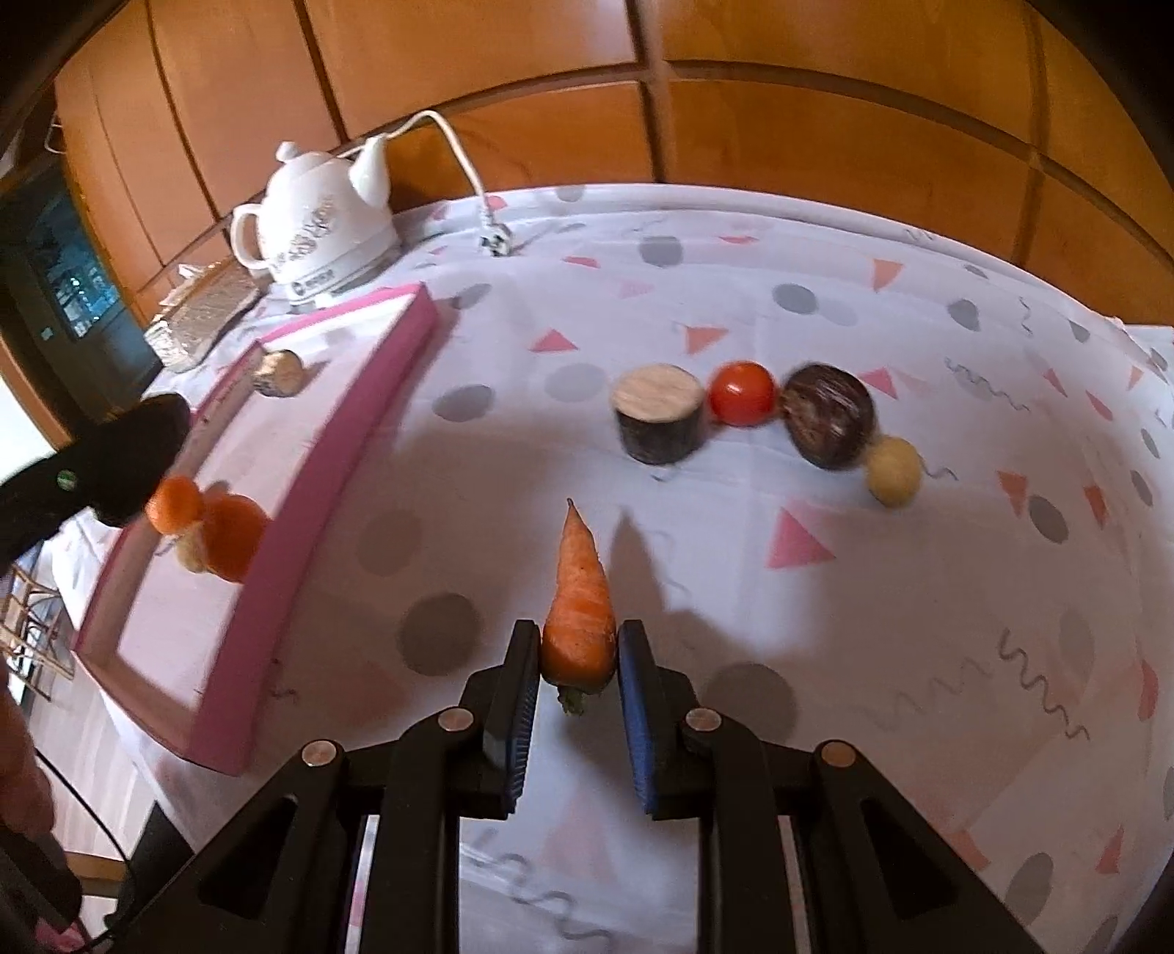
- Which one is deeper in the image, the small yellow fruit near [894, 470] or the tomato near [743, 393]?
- the tomato
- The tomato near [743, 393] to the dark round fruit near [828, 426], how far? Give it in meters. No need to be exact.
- about 0.04 m
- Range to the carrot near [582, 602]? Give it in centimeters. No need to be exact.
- about 12 cm
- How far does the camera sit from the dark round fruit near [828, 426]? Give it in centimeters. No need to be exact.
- about 15 cm
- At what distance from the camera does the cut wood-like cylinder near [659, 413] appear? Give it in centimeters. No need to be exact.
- about 16 cm
